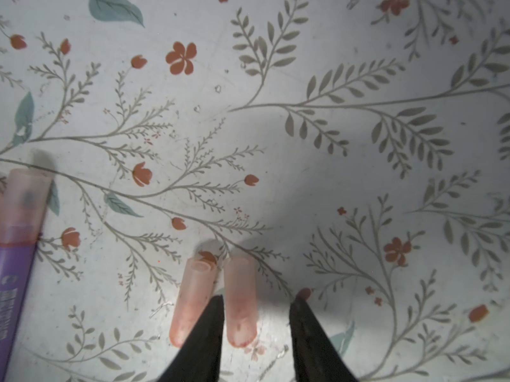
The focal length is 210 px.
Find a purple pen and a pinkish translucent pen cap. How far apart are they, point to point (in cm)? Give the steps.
Purple pen: at (21, 216), depth ≈ 10.8 cm
Pinkish translucent pen cap: at (234, 297), depth ≈ 10.9 cm
Offset in the image plane ≈ 11.4 cm
Depth offset = 10.9 - 10.8 = 0.1 cm
Total distance = sqrt(offset in the image plane^2 + depth offset^2) = sqrt(11.4^2 + 0.1^2) = 11.4 cm
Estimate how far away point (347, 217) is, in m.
0.107
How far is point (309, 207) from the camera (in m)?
0.109
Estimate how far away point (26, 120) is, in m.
0.118
